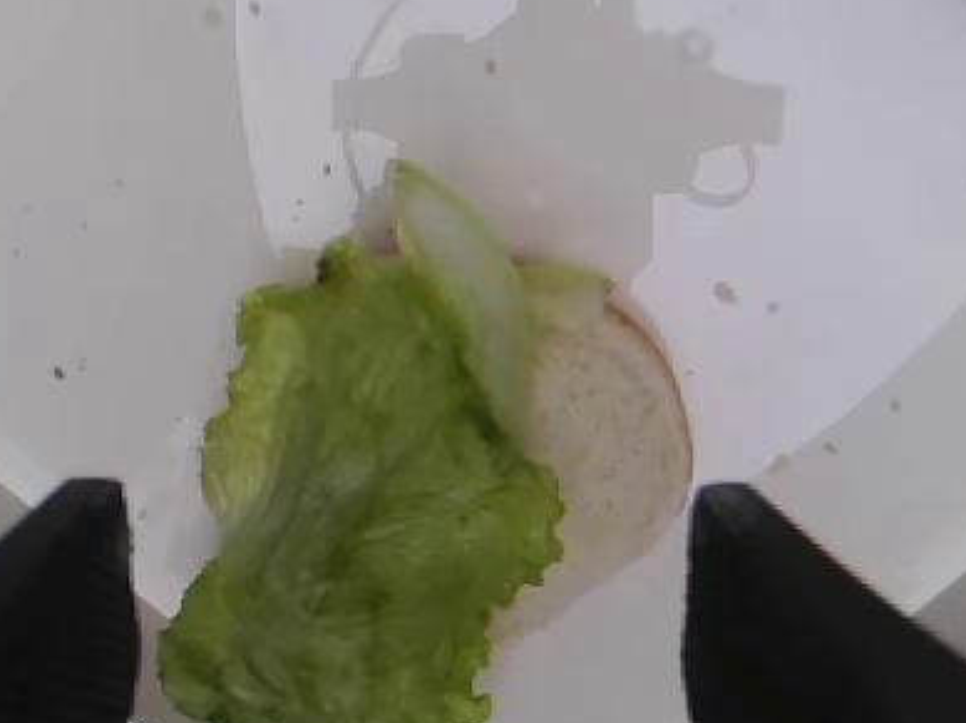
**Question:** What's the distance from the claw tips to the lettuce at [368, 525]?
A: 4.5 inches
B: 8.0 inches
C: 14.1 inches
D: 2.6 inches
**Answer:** A

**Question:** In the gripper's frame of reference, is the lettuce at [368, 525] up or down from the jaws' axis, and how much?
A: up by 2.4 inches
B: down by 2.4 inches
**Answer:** B

